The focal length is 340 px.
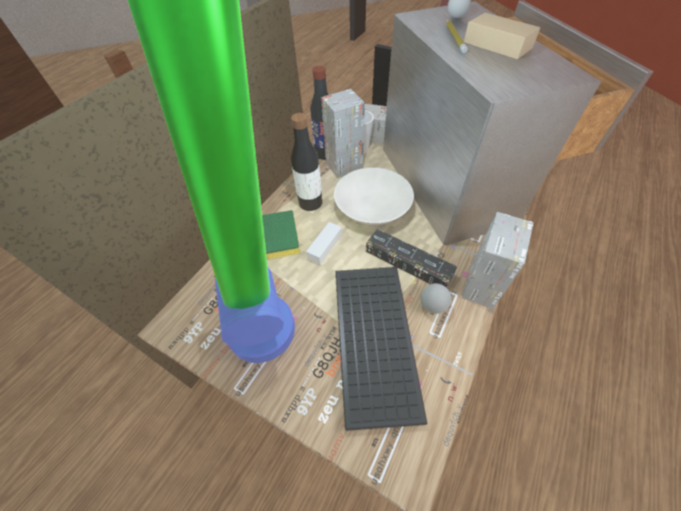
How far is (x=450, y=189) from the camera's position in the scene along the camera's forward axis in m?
0.668

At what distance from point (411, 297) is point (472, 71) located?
1.343 feet

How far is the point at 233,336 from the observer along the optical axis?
1.728 ft

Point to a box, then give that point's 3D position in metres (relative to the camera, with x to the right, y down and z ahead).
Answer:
(501,35), at (0.268, -0.366, 0.568)

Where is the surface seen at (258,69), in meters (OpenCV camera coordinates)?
(-0.233, -0.528, 0.969)

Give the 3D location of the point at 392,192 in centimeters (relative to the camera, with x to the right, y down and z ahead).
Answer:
(12.8, -15.7, 84.6)

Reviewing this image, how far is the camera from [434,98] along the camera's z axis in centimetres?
63.9

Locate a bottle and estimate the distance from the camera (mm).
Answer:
[306,166], 725 mm

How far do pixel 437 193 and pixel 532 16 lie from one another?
0.431 meters

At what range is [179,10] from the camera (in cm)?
21.7

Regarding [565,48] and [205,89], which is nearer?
[205,89]

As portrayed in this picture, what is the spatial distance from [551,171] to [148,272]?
209.1cm

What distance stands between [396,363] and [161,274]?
701 millimetres

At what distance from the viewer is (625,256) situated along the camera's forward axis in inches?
62.95

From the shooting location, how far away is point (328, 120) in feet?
2.638

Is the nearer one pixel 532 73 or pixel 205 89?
pixel 205 89

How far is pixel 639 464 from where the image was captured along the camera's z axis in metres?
1.111

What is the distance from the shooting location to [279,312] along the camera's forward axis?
543 millimetres

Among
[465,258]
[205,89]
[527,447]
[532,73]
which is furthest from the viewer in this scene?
[527,447]

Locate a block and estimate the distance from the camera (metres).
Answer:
(324, 243), 0.738 metres
